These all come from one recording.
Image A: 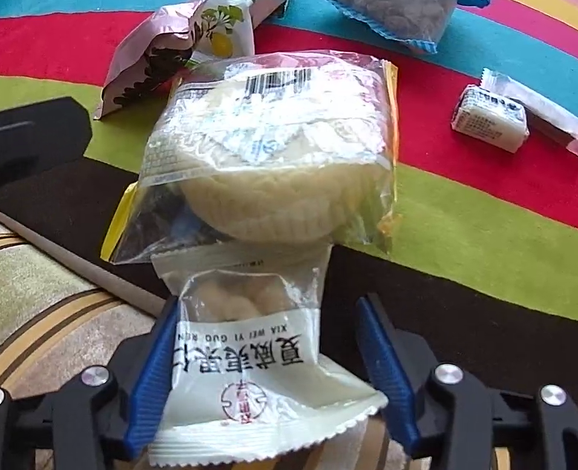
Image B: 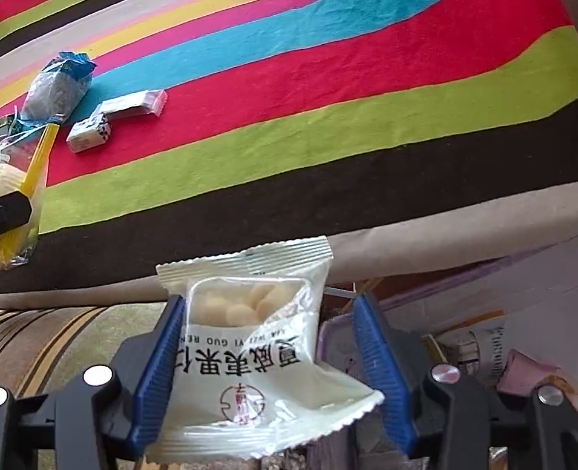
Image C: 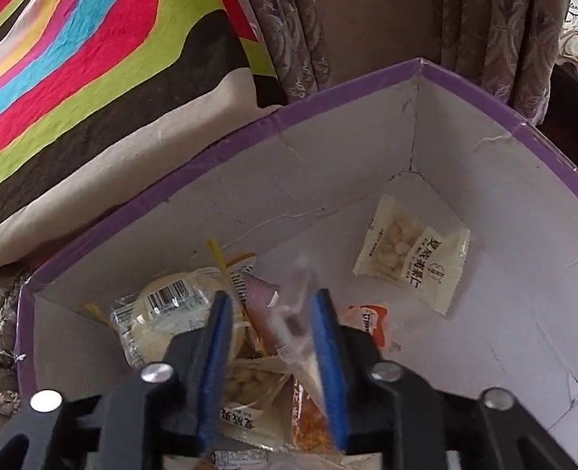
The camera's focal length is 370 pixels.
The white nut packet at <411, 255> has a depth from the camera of 25.4 centimeters.
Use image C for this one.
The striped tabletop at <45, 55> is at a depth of 28.2 centimeters.
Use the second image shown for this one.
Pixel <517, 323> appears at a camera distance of 25.5 centimeters.
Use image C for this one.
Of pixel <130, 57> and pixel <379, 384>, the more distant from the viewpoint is pixel <130, 57>.
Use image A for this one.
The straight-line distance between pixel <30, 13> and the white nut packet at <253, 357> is 33.7 centimeters.
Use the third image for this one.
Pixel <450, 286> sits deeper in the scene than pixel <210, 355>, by 15.6 centimeters.
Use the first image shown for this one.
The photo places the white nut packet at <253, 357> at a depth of 9.9 centimeters.
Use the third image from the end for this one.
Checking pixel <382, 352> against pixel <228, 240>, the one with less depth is pixel <382, 352>.
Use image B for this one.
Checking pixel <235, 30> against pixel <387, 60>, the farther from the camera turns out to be pixel <235, 30>.
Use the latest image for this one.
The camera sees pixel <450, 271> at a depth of 24.7 centimeters.
